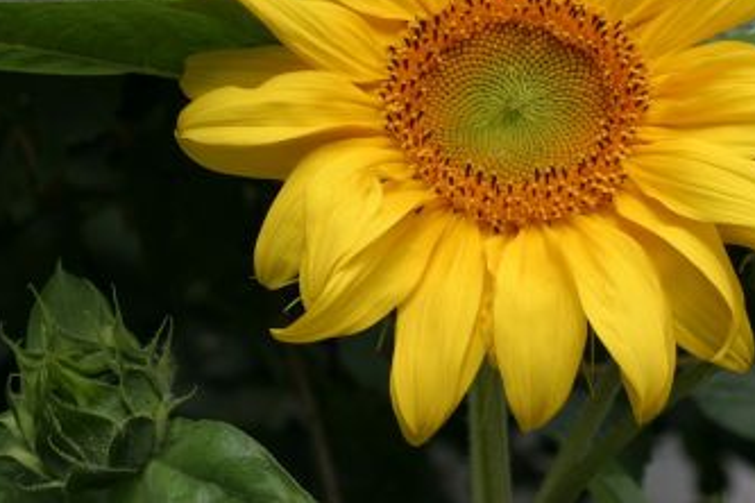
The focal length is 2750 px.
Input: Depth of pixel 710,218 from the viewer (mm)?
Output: Pixel 710,218 sits about 523 mm away.
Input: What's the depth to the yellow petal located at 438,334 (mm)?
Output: 516 mm or so.
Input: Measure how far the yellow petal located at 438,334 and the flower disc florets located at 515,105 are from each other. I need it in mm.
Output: Roughly 74 mm in a straight line.
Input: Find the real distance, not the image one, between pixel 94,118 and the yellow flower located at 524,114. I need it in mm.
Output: I'd say 134 mm.
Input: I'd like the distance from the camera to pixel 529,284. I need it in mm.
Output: Roughly 525 mm from the viewpoint.
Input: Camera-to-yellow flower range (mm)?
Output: It's roughly 575 mm from the lens.
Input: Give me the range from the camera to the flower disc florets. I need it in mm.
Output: 574 mm.
